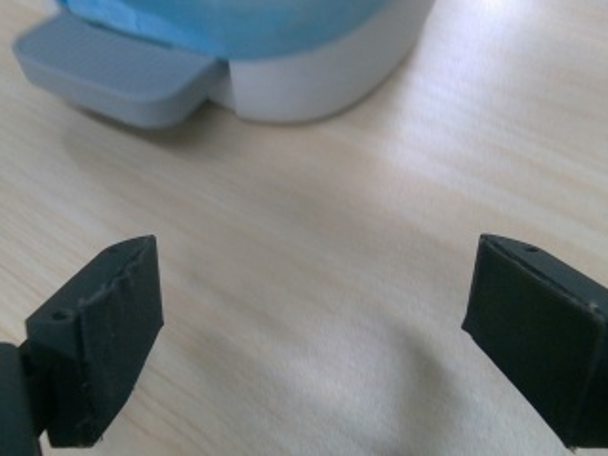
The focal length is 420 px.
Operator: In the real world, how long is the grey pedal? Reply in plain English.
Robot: End to end, the grey pedal spans about 6.8 cm.
